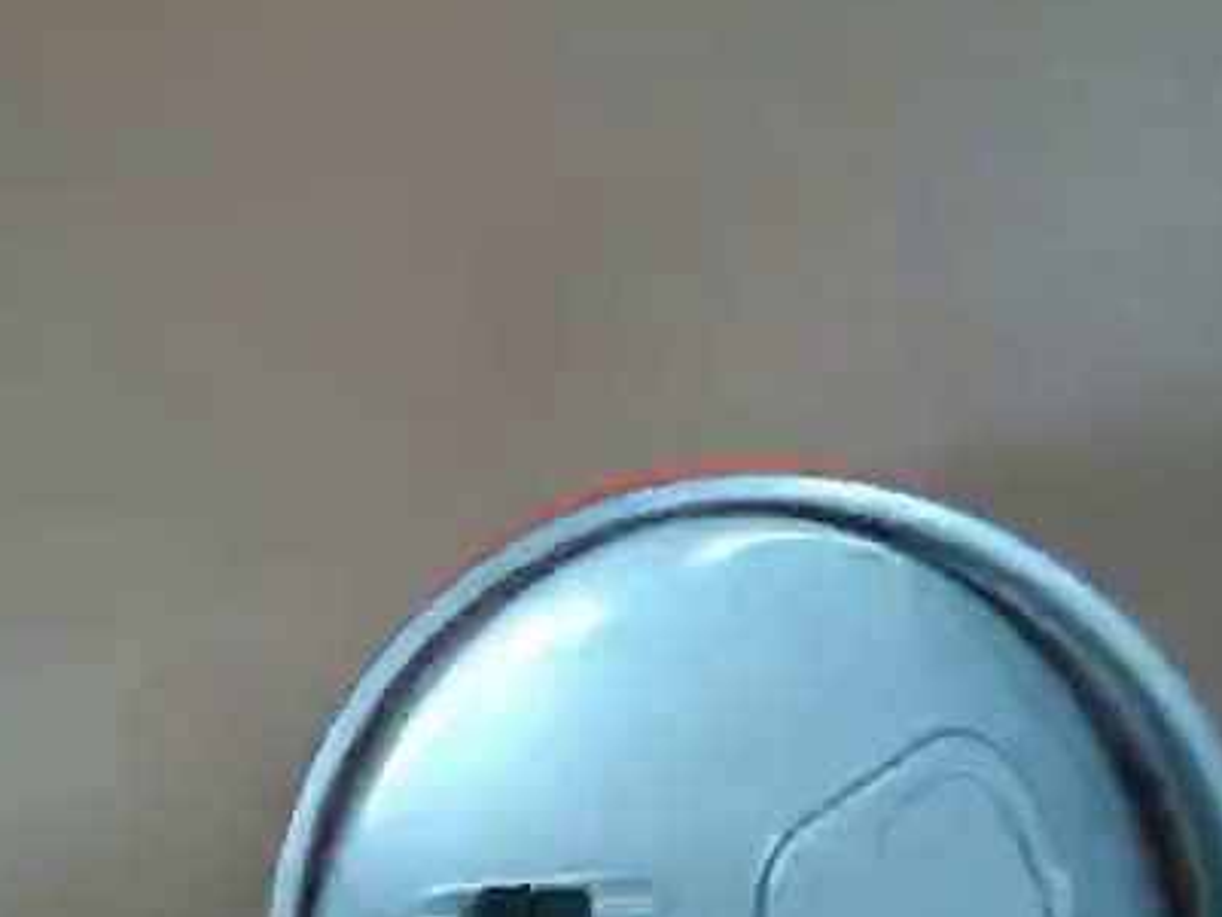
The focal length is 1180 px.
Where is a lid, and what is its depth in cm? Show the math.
Location: (830, 793)
Edge pixels: (320, 752), (1163, 883)
Span in the image = sqrt((1163 - 320)^2 + (883 - 752)^2) = 853 px
Real span: about 13.5 cm
Distance from the camera = focal length * real span / span in the image = 1180 * 13.5 / 853 = 18.7 cm
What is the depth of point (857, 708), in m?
0.18
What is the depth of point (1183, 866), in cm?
18.8
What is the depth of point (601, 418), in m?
0.41
